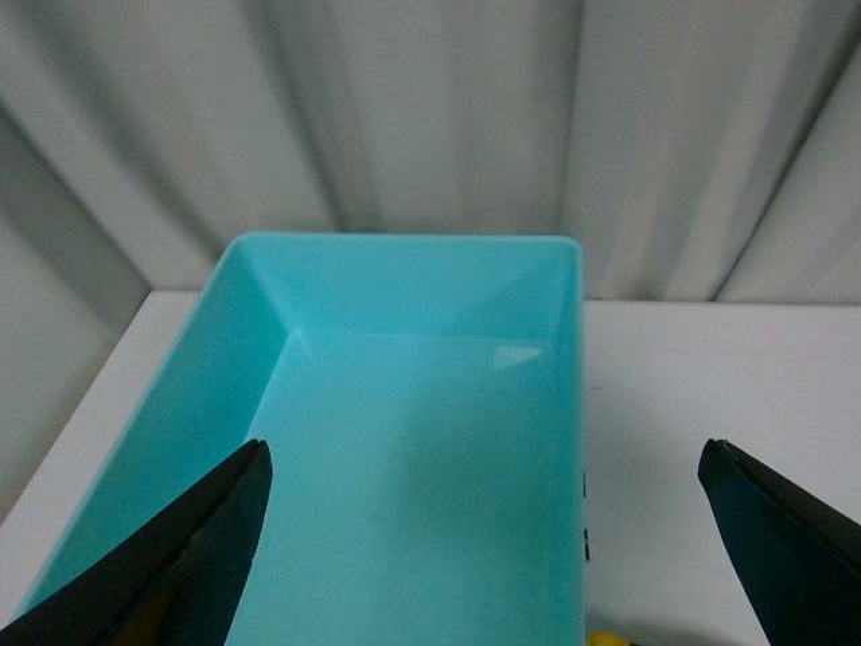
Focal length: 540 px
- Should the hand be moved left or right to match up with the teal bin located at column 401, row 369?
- left
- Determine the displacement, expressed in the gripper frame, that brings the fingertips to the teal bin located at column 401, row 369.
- left 1.2 inches / down 6.6 inches / forward 10.7 inches
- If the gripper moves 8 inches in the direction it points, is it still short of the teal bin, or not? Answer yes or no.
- yes
